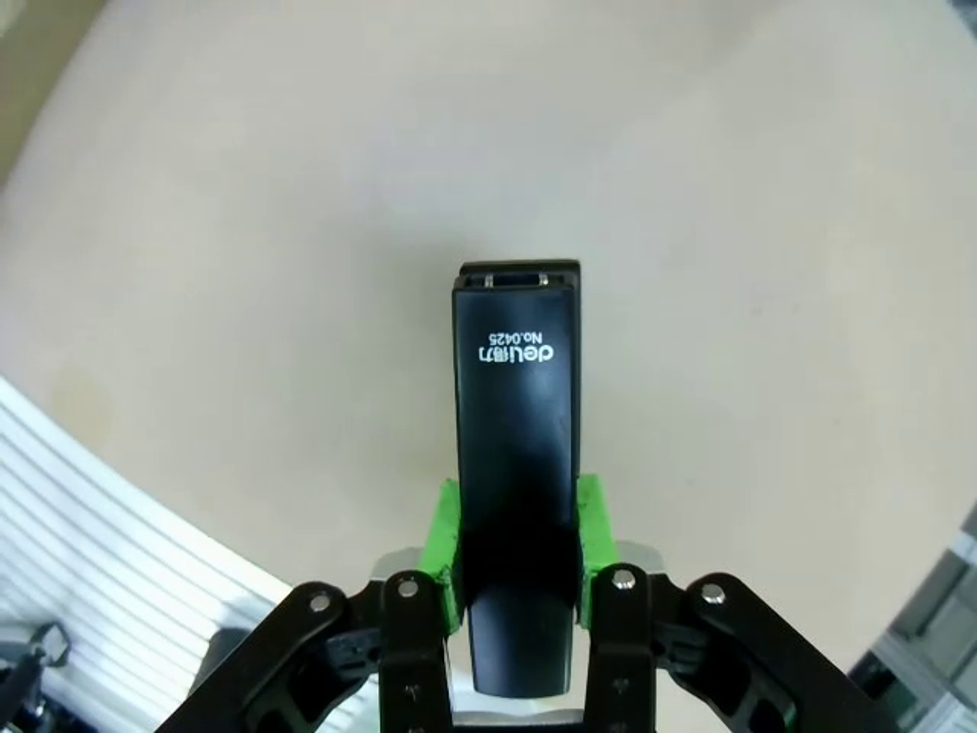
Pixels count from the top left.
object width the black stapler (metres) ... 0.03
